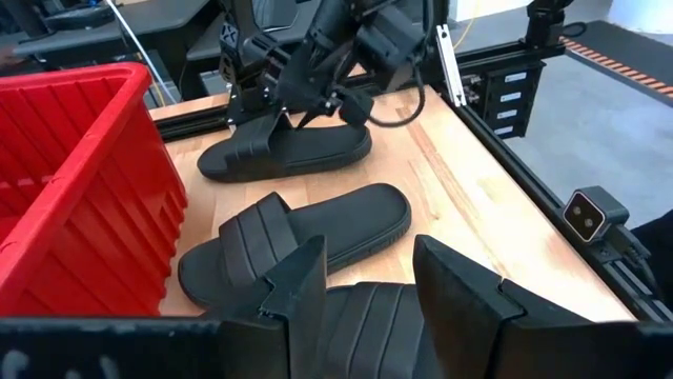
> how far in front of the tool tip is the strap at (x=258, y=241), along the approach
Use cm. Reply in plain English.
Counting only the direction the gripper points, the strap at (x=258, y=241) is ahead of the jaw tips by 24.1 centimetres.
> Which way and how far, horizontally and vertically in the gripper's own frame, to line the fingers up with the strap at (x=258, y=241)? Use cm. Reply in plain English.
To center the strap at (x=258, y=241) on the tool axis, the gripper moves 10.2 centimetres left and 12.4 centimetres down.
